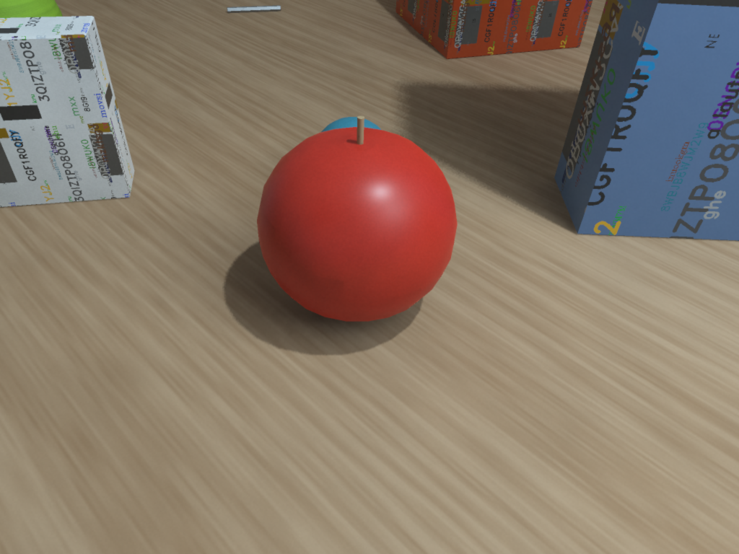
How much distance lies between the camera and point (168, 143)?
0.35 meters

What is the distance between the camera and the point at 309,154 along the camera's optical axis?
0.21 m

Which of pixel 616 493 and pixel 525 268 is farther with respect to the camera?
pixel 525 268

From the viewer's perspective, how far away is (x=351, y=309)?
21.6 cm

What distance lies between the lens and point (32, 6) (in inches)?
15.32

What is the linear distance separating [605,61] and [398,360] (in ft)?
0.57

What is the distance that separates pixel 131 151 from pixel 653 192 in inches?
11.38

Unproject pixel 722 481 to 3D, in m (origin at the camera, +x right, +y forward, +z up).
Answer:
(0.121, 0.199, -0.070)

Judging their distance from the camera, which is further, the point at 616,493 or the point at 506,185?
the point at 506,185

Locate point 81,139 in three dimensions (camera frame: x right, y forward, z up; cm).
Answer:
(-14.1, 28.4, 6.7)

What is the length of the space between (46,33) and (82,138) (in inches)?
1.92

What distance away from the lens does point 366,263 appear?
202 millimetres

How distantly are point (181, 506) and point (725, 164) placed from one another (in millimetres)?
274

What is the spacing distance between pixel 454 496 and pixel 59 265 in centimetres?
20.3

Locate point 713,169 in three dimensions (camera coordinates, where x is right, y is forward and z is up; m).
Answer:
(0.163, 0.274, 0.051)

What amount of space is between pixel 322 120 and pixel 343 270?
211mm

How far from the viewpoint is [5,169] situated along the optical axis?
286 mm

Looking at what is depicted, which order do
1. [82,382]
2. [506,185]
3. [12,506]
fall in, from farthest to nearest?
[506,185] → [82,382] → [12,506]

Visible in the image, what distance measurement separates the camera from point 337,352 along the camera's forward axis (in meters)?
0.23

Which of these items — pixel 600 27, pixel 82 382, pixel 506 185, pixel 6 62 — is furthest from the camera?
pixel 506 185

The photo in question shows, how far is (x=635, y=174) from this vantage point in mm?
277

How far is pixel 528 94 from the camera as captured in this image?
429 millimetres

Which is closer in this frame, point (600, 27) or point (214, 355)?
point (214, 355)
